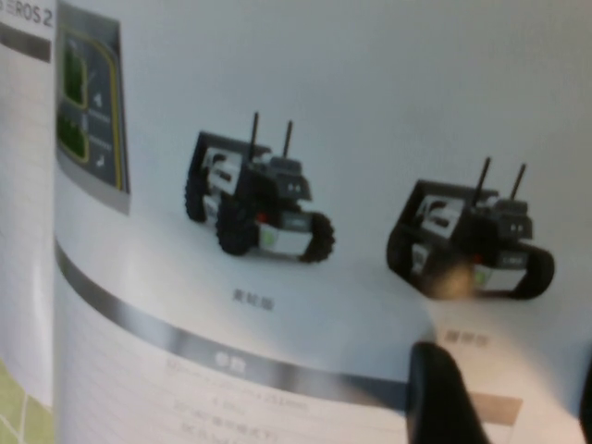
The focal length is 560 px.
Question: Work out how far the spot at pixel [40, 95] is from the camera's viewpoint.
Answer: Approximately 18.0 centimetres.

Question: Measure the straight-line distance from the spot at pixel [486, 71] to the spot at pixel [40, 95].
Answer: Close to 13.9 centimetres.

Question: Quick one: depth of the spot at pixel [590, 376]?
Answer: That's 11.8 centimetres.

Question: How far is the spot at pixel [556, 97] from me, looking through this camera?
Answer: Maybe 10.2 centimetres.

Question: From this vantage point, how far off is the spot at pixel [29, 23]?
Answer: The depth is 17.3 centimetres.

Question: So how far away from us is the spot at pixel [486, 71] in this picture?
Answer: Depth: 10.5 centimetres.

